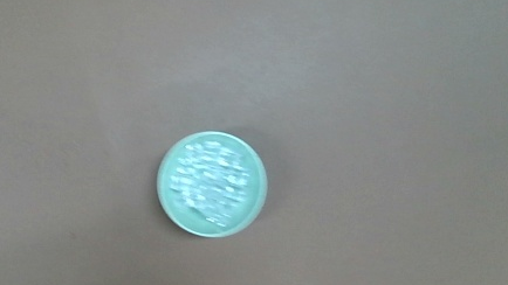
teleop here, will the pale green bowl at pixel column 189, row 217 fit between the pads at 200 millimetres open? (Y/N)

Y.

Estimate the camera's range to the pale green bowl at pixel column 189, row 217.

~0.600 metres.

